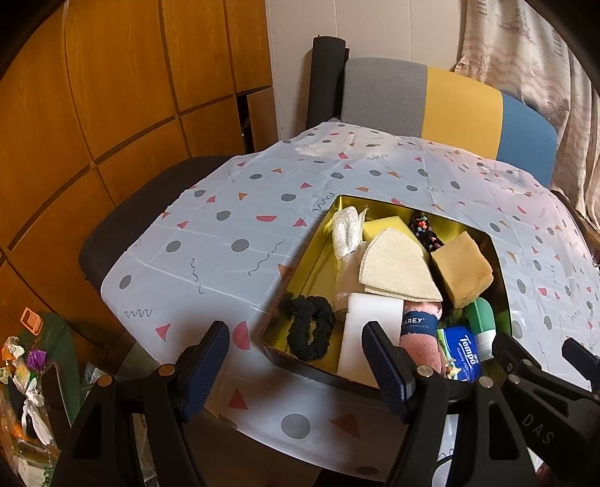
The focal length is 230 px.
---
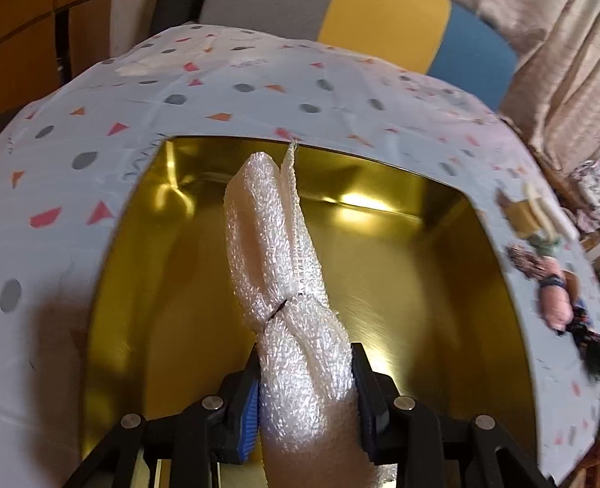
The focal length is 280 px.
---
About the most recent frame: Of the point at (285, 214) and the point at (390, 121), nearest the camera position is the point at (285, 214).
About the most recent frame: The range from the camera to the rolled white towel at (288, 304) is 4.2 inches.
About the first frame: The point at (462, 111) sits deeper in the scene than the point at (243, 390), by 16.2 inches.
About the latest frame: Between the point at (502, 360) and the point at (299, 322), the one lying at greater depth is the point at (502, 360).
